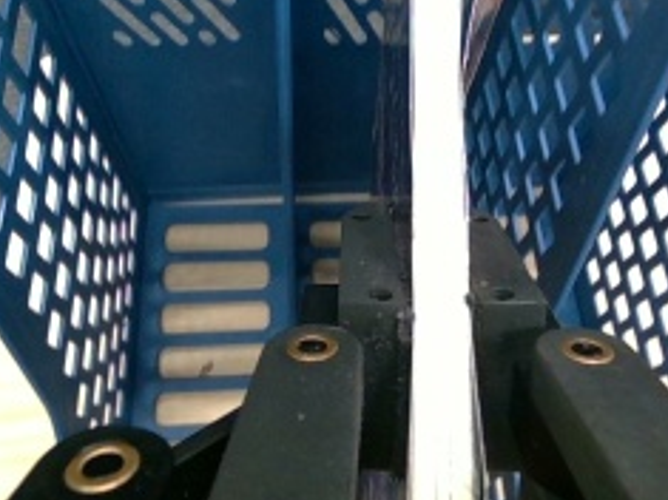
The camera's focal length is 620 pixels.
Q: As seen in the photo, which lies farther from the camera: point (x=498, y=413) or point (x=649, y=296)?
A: Point (x=649, y=296)
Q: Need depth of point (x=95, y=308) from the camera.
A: Approximately 26.0 centimeters
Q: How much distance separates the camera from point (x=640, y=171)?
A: Approximately 28.2 centimeters
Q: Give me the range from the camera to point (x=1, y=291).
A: Approximately 17.8 centimeters
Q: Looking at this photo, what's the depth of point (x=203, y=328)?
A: Approximately 34.0 centimeters
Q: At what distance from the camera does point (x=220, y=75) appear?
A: Approximately 26.5 centimeters
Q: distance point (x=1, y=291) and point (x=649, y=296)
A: Approximately 25.9 centimeters
